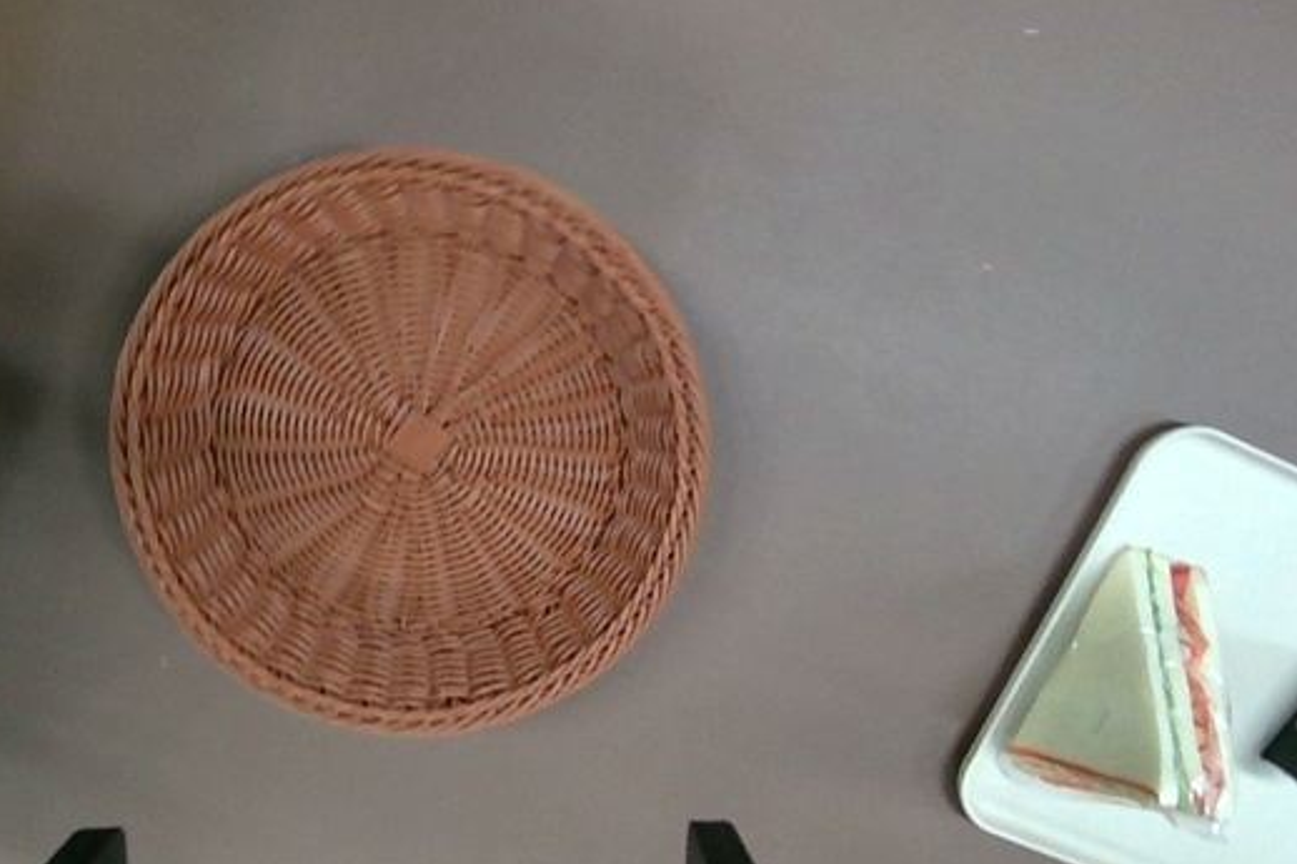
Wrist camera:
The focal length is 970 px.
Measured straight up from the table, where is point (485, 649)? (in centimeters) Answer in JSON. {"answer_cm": 2.8}
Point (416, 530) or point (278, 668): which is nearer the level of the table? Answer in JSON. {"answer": "point (416, 530)"}
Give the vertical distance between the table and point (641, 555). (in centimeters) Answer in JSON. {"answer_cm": 4.7}
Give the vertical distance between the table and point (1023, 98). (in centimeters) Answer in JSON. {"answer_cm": 0.0}
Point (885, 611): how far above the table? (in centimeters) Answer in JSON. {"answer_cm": 0.0}
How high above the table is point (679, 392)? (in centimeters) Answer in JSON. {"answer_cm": 6.1}
